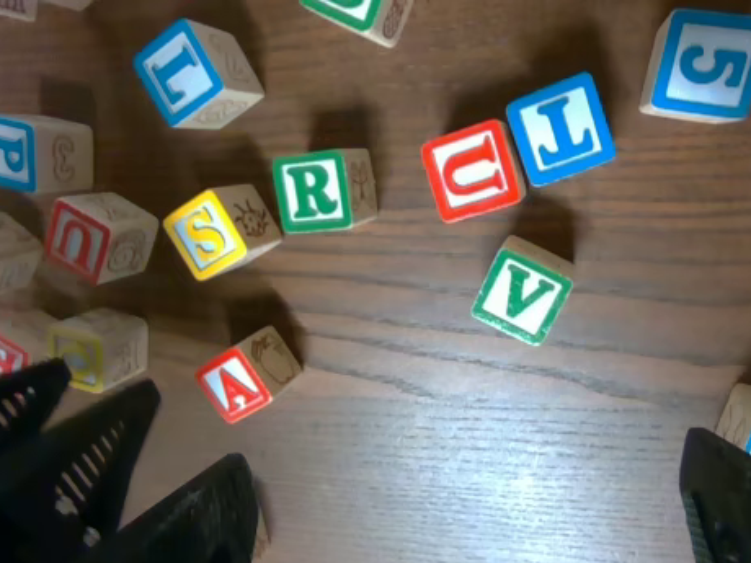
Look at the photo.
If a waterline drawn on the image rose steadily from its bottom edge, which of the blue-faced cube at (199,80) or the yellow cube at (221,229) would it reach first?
The yellow cube.

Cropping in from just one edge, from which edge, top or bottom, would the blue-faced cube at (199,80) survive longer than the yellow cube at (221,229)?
Bottom.

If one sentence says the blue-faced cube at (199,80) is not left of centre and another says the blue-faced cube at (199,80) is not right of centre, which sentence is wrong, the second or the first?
The first.

